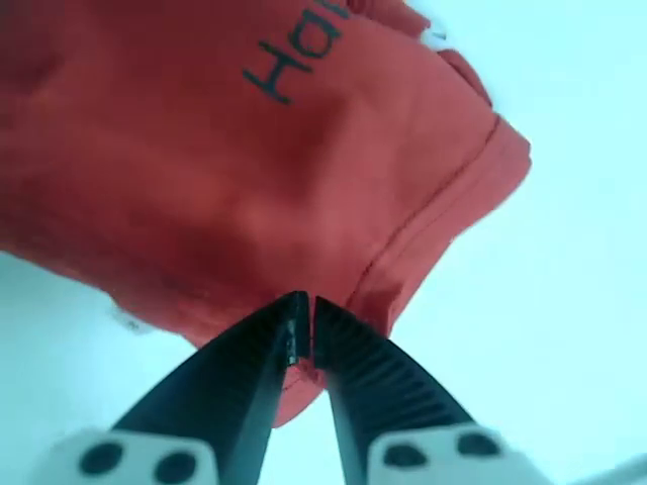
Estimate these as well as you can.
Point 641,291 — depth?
I'd say 203 millimeters.
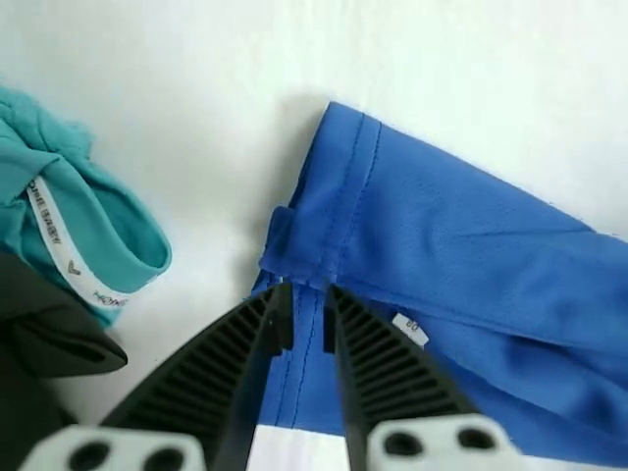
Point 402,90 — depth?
I'd say 154 millimeters.
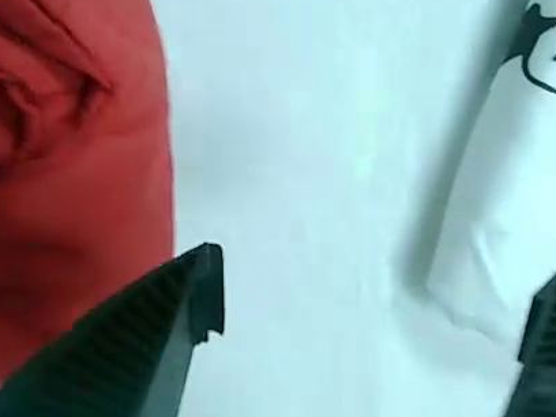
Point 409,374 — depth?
I'd say 215 millimeters.
